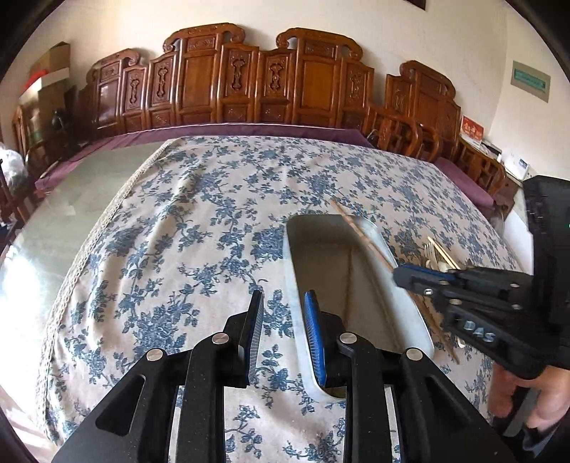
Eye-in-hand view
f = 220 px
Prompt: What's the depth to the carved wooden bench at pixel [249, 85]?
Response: 39.7 in

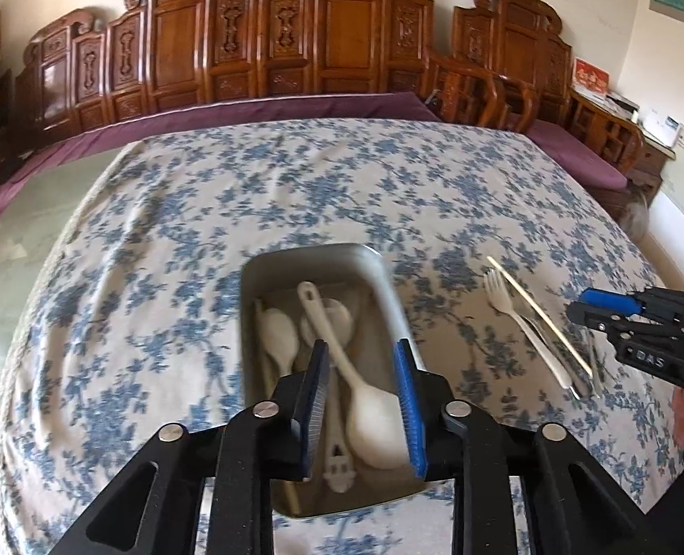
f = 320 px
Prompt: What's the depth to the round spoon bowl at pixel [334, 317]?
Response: 11.0 in

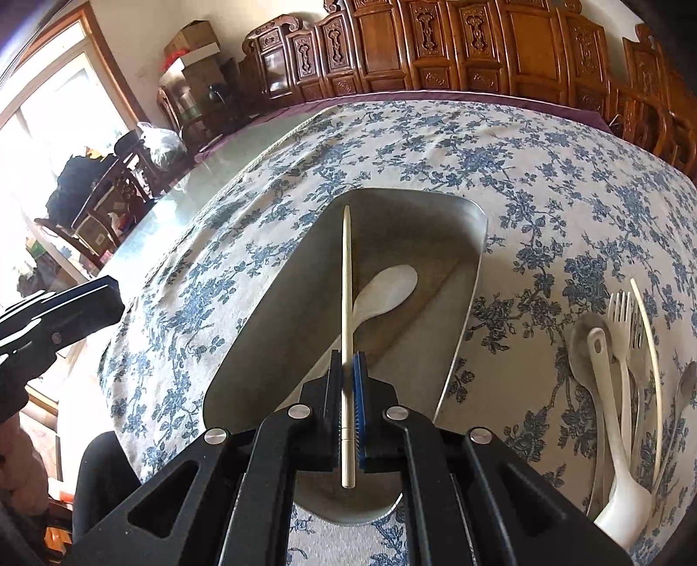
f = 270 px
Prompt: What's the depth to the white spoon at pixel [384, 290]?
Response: 7.7 in

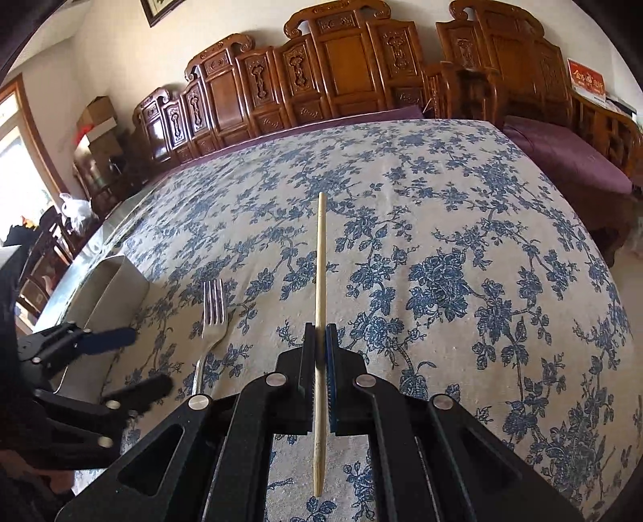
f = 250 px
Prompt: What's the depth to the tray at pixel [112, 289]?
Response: 8.4 in

